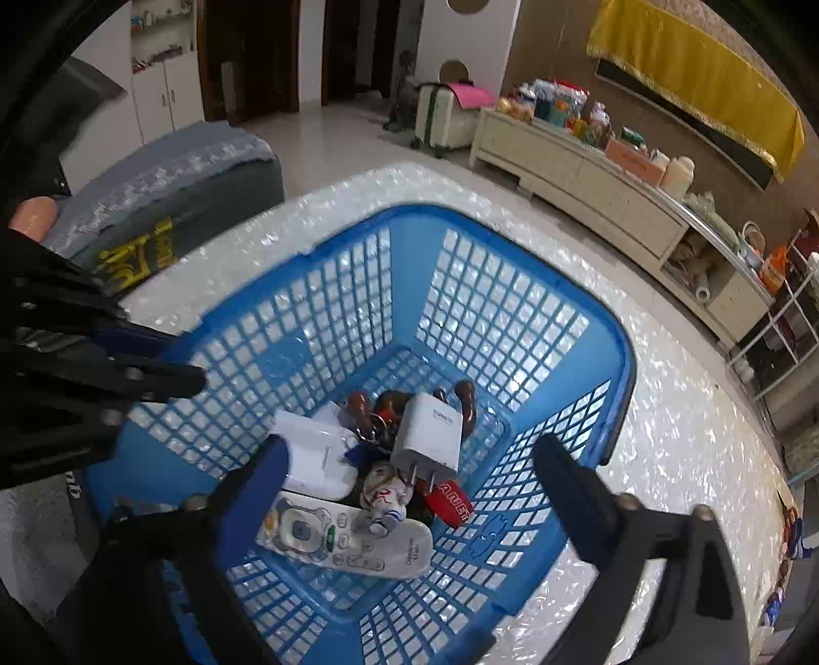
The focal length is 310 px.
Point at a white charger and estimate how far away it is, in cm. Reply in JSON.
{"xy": [427, 435], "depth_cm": 17.2}
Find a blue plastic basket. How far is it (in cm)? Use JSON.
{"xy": [512, 327], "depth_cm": 21.3}
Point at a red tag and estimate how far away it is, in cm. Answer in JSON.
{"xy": [453, 503], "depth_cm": 17.5}
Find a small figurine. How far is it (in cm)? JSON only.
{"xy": [384, 499], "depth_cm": 16.0}
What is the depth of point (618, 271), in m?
1.173
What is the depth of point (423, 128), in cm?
149.5
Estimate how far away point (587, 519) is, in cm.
6.3
